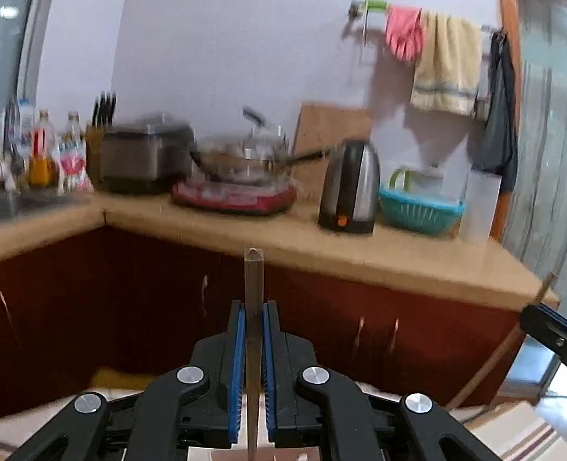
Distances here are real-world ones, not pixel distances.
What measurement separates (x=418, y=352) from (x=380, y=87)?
0.872 m

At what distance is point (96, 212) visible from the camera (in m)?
0.745

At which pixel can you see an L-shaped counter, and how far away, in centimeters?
[361, 249], 69.8 centimeters

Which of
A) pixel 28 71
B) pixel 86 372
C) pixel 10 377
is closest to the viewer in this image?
pixel 10 377

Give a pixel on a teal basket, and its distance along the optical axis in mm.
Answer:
[420,206], 833 mm

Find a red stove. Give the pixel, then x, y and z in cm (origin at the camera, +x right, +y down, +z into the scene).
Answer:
(233, 196), at (-12.7, -8.8, 82.7)

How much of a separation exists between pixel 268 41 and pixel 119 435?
1.305m

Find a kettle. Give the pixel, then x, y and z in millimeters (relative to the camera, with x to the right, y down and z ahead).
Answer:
[350,185], at (156, -104, 747)

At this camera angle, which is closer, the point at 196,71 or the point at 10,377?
the point at 10,377

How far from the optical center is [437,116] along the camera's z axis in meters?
1.021

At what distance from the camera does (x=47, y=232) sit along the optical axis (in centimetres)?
59.3

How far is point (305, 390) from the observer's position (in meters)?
0.079

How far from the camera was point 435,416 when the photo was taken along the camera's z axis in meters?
0.066

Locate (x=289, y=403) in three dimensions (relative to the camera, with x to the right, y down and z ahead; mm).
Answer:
(2, 44, 76)

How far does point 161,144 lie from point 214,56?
21.25 inches

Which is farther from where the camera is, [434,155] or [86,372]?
[434,155]

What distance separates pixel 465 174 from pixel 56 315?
4.361 feet

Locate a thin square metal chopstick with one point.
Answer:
(253, 292)

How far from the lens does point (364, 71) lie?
1.054m

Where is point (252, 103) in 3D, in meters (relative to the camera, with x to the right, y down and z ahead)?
(-0.112, -0.484, 1.183)

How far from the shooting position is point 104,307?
824 millimetres

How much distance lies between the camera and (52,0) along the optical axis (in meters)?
0.832
